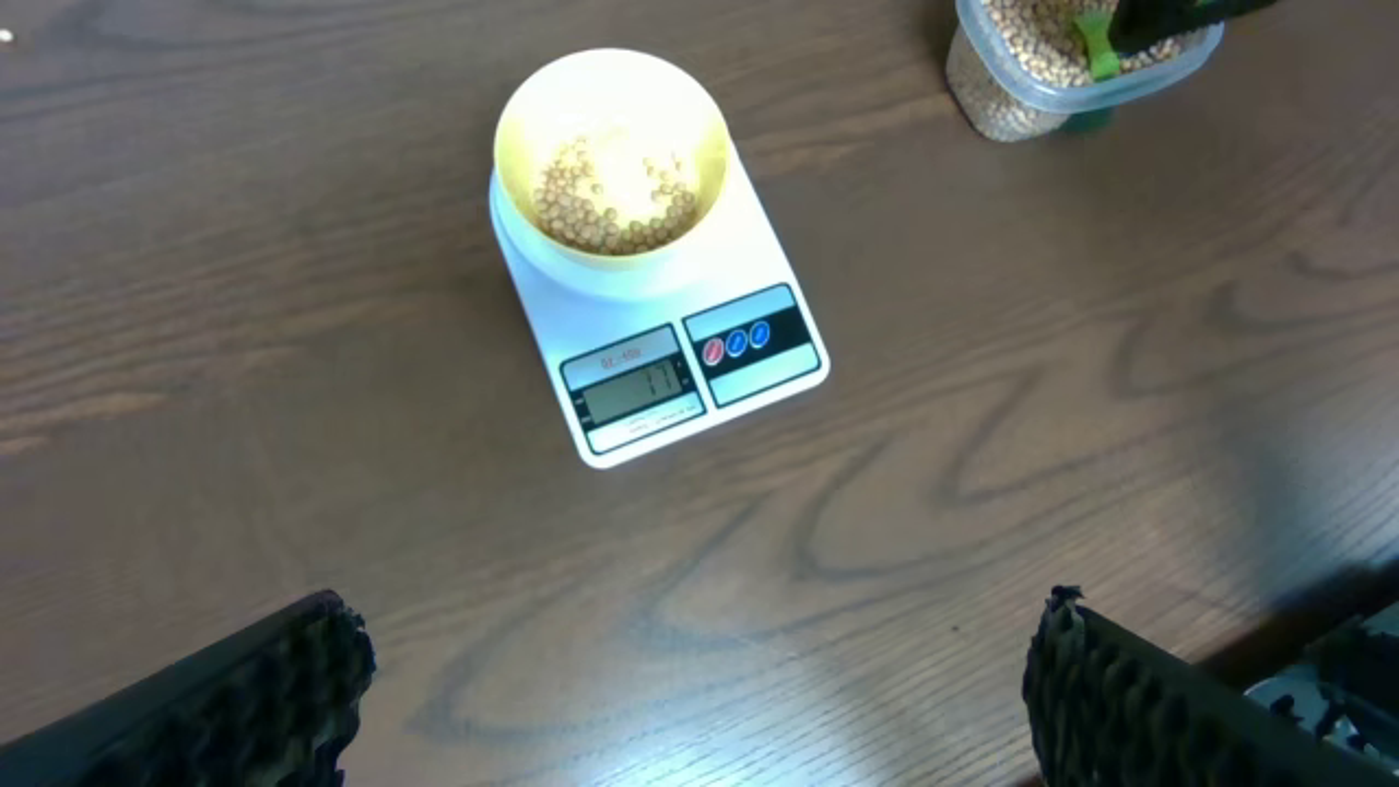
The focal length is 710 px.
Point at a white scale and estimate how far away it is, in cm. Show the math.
Pixel: (683, 357)
Endpoints: (532, 329), (774, 234)
Apparent size = sqrt((774 - 532)**2 + (329 - 234)**2) = 260 px
Actual size ~ 15.1 cm
Depth = focal length * actual size / apparent size = 710 * 15.1 / 260 = 41.2 cm
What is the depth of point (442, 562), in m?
0.38
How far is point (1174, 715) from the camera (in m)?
0.07
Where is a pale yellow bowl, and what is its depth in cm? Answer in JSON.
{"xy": [604, 88], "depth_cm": 38.0}
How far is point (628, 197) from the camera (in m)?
0.39
